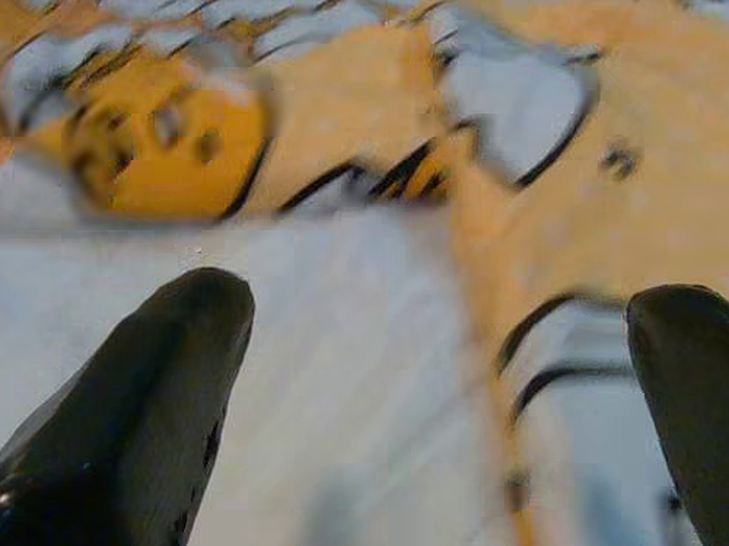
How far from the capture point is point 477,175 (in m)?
0.266

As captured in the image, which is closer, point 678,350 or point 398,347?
point 678,350

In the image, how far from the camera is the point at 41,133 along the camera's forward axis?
0.304 metres

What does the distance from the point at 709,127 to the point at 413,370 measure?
0.195 meters

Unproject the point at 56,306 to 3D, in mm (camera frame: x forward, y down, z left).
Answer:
(261, 14, 132)

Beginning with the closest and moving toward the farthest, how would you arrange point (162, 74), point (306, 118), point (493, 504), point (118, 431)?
point (118, 431), point (493, 504), point (306, 118), point (162, 74)

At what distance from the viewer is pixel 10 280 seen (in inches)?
10.74

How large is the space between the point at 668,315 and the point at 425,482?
126 millimetres

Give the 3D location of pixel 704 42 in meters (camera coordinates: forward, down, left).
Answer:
(0.333, -0.135, -0.200)

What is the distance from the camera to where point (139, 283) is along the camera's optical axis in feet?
0.904

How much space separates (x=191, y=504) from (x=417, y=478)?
12.8 cm

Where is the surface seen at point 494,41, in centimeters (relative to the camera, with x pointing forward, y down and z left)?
(33.1, -13.2, -7.5)

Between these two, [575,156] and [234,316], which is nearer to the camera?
[234,316]

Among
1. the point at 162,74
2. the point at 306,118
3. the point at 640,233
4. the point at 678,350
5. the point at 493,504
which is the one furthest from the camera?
the point at 162,74

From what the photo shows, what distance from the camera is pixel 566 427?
0.185m

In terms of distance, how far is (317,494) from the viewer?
19.5cm

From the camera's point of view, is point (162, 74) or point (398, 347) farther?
point (162, 74)

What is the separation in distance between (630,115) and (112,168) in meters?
0.258

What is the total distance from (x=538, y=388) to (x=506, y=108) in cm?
14.7

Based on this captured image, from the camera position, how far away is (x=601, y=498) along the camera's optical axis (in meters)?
0.172

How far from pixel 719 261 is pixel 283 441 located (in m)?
0.185

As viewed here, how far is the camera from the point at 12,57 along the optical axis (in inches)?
17.33

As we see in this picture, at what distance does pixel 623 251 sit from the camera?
0.234 meters
